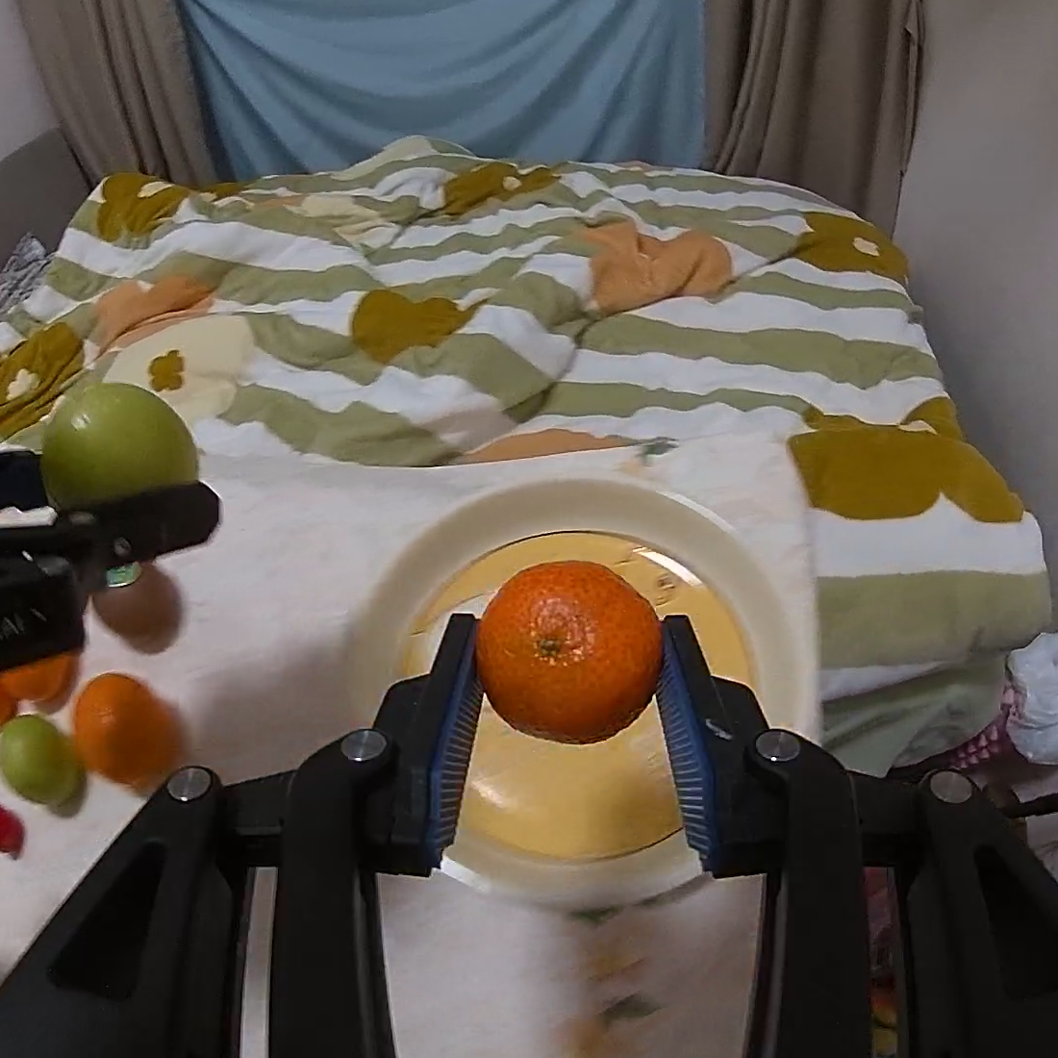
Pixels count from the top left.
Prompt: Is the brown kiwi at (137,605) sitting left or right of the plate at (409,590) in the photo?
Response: Left.

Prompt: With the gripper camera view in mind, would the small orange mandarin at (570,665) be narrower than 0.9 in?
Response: Nope.

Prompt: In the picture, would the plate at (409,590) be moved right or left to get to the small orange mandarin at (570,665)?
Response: Right.

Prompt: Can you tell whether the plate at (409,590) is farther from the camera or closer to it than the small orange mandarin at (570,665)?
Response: Farther.

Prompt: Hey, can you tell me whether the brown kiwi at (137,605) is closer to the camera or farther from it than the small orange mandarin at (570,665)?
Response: Farther.

